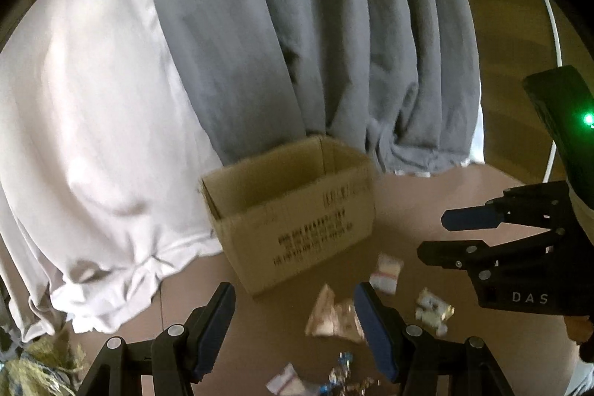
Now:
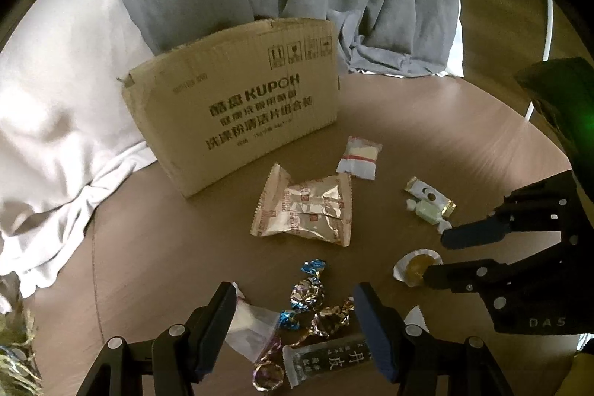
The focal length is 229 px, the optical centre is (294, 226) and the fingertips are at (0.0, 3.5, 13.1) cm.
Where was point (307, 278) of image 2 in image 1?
[340, 365]
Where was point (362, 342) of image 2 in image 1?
out of view
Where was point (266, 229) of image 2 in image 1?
[315, 331]
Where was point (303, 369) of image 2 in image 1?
out of view
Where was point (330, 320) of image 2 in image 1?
[353, 392]
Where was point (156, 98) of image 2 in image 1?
[241, 231]
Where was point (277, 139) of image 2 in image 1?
[325, 254]
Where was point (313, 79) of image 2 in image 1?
[355, 210]
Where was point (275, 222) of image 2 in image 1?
[322, 327]
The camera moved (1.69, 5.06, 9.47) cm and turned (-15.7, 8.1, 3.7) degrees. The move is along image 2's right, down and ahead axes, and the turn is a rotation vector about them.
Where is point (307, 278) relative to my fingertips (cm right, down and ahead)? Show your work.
In image 1: (340, 365)
Lens distortion: too large to triangulate
Depth ≈ 16.9 cm
Right of the camera = (x - centre x) × depth / focal length = (307 - 294) × 16.9 / 229 = 1.0 cm
Down from the camera = (y - centre y) × depth / focal length = (278 - 226) × 16.9 / 229 = 3.8 cm
Offset = (right, down, depth) - fingertips = (1.0, 3.8, 16.9) - (0.0, 3.5, 13.1) = (1.0, 0.3, 3.8) cm
Between the fingers? no
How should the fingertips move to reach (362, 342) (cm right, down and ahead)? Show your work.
In image 1: out of view, so can't triangulate
Depth ≈ 13.3 cm
Right of the camera ≈ 4.5 cm
Down from the camera ≈ 7.6 cm
Offset = (right, down, depth) - fingertips = (4.5, 7.6, 13.3) - (0.0, 3.5, 13.1) = (4.5, 4.1, 0.2) cm
Between the fingers? no
